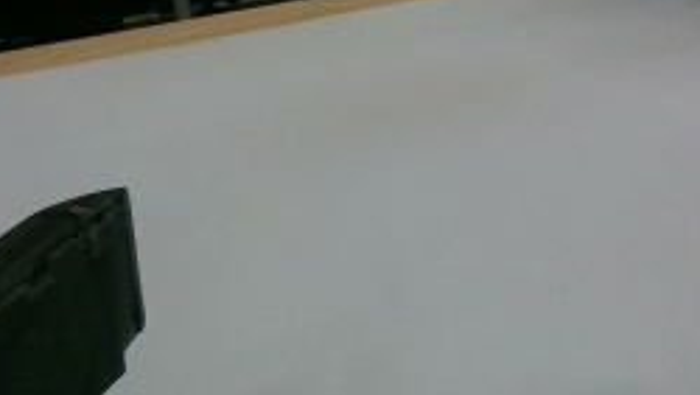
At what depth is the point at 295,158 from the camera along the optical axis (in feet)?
0.942

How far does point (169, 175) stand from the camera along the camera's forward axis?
0.279 m

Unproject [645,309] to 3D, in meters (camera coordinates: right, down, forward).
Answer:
(0.102, 0.039, 0.205)

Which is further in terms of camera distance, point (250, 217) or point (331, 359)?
point (250, 217)

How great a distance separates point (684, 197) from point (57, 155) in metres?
0.286

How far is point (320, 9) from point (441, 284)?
331 mm

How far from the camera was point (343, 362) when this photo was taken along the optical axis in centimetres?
19.3

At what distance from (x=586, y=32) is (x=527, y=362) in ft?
0.925

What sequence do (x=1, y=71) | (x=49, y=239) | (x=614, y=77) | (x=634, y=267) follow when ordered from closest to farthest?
(x=49, y=239) < (x=634, y=267) < (x=614, y=77) < (x=1, y=71)

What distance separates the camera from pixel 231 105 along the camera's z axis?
331 mm

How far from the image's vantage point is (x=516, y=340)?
196 millimetres

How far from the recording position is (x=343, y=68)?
1.185 feet

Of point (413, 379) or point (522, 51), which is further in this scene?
point (522, 51)

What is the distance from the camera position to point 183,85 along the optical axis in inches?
13.83

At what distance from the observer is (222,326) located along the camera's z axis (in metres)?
0.206

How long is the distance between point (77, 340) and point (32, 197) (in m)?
0.219

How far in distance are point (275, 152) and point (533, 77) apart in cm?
16.0

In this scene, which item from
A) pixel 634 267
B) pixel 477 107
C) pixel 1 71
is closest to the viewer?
pixel 634 267

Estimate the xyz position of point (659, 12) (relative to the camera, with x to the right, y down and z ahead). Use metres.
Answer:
(0.221, -0.132, 0.419)

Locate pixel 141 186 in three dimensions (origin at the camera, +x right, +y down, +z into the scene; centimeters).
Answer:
(-9.2, -0.5, 27.3)

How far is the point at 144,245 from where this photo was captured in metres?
0.240

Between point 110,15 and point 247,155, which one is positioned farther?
point 110,15

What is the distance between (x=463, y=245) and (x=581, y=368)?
65 millimetres
